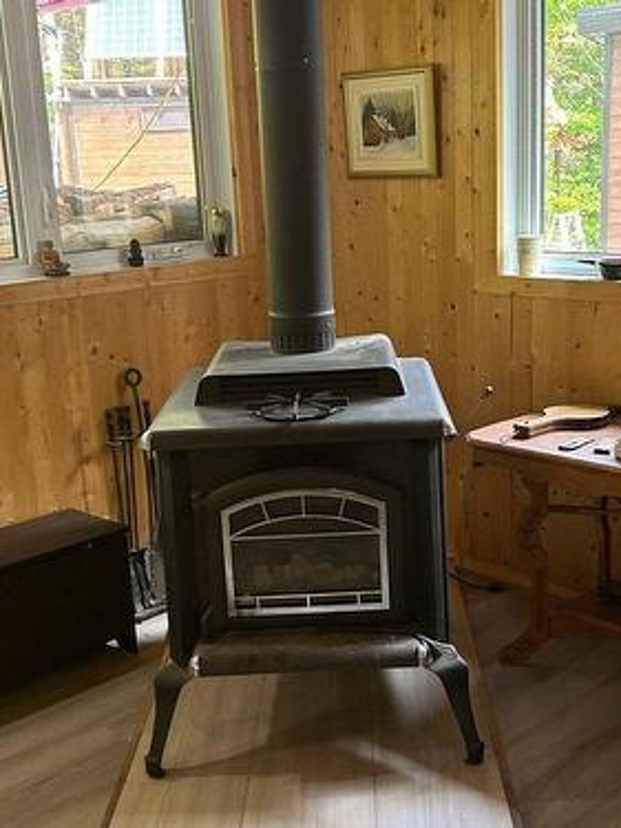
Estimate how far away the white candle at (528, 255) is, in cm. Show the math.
Edge pixels: (528, 234), (528, 276)
True size ≈ 12.9 cm
Size in pixels = 276 - 234 = 42 px
Focal length ≈ 1020 px
Distance from the camera = focal length * true size / size in pixels = 1020 * 12.9 / 42 = 313.3 cm
